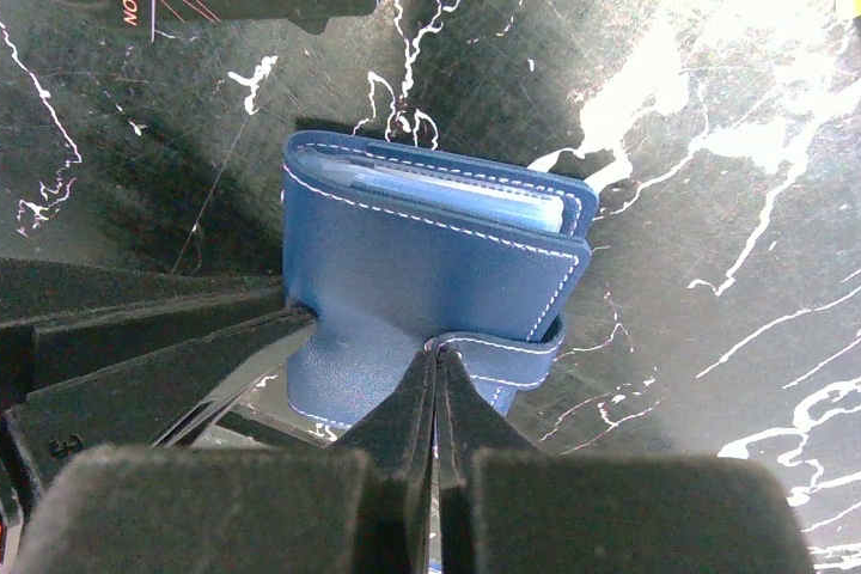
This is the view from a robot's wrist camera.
Prompt: tcp to the wallet along the approach axis, how far
I need it in meters. Reply in plain English.
Response: Around 0.01 m forward.

